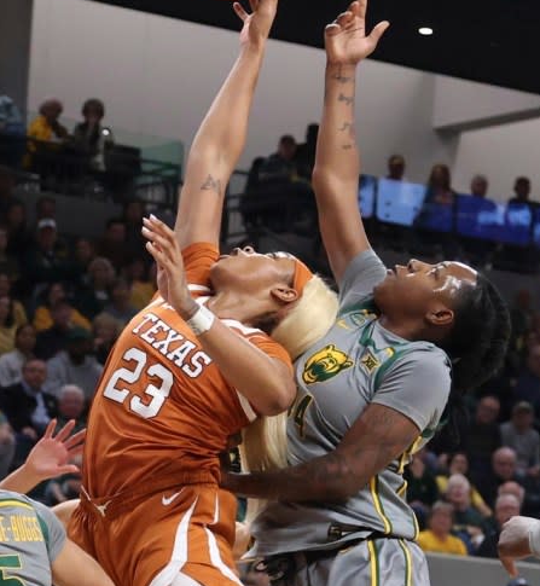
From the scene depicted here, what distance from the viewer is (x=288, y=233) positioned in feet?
47.8

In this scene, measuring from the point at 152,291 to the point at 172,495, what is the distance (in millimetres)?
9324

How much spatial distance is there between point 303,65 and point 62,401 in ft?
32.1

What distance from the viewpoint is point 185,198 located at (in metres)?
4.29

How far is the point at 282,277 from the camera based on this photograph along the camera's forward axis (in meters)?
4.09

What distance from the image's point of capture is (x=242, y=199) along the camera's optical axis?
1519cm

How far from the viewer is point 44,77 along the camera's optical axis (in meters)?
17.8

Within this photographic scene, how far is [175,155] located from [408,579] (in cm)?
1201

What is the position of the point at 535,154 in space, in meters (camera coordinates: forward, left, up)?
(20.76, -3.31, 1.73)

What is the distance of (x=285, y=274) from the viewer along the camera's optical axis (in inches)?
161

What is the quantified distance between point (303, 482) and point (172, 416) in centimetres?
34

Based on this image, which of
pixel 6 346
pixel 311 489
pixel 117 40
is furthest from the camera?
pixel 117 40

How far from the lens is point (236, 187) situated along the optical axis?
16083 millimetres

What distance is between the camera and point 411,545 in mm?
3962

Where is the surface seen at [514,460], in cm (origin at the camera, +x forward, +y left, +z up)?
(1238, -181, -124)

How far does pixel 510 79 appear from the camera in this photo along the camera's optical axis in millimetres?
14771

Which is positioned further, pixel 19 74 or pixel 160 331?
pixel 19 74

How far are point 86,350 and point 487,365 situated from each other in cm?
730

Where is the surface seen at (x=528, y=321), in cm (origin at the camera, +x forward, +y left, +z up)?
(1493, -231, -26)

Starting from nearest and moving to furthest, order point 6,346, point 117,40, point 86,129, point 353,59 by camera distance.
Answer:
point 353,59 → point 6,346 → point 86,129 → point 117,40

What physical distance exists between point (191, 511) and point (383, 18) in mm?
10062

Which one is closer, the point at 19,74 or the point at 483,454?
the point at 483,454
